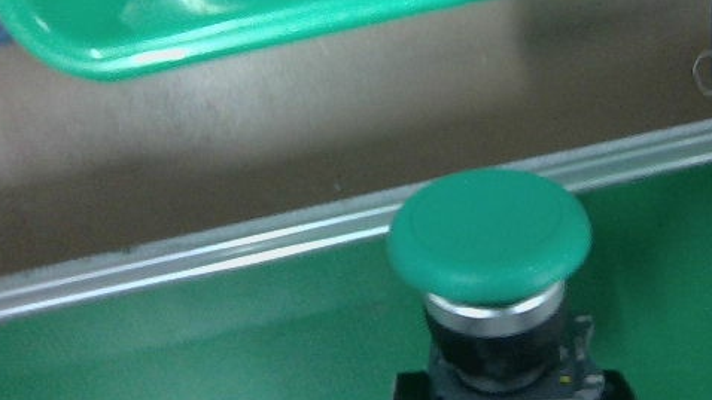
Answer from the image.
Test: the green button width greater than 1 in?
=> Yes.
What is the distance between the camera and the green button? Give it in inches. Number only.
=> 5.3
